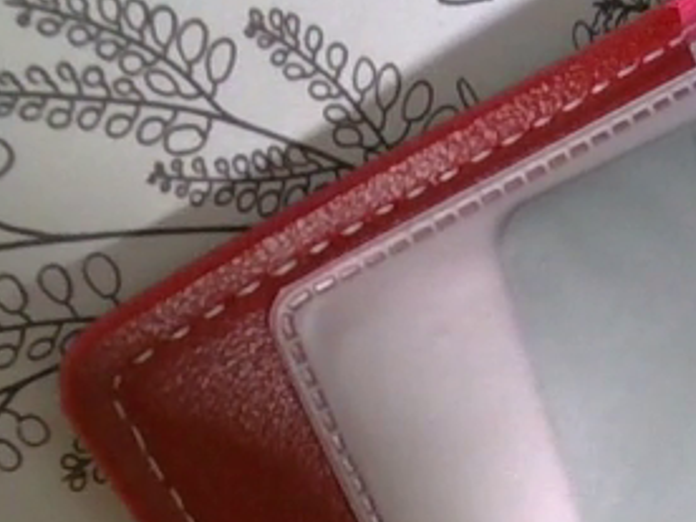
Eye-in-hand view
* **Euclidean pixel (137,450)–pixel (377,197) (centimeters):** 2.6
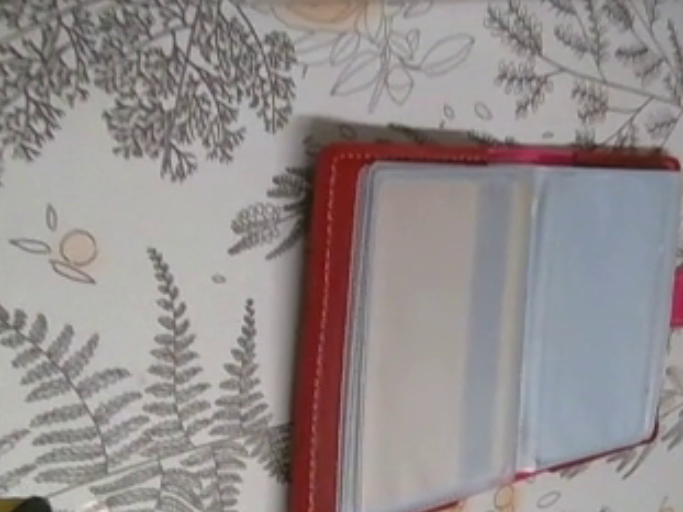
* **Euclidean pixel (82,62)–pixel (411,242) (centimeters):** 9.0
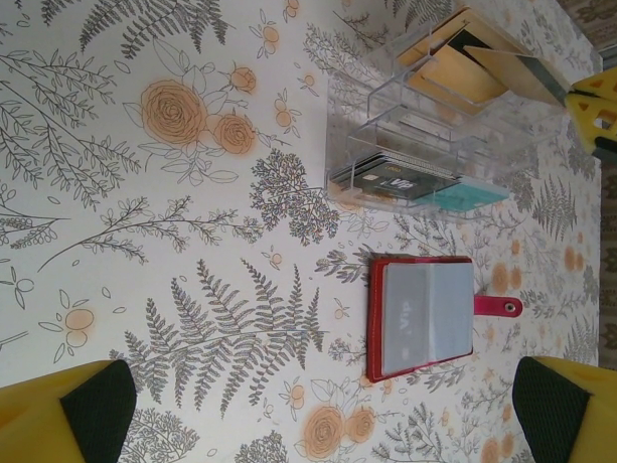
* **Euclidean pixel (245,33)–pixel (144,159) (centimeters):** 11.6
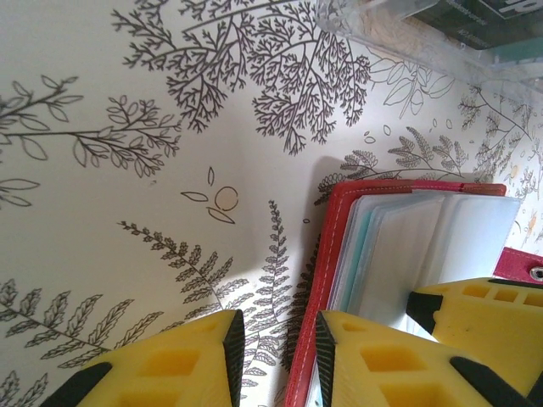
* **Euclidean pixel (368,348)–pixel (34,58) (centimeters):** 8.6
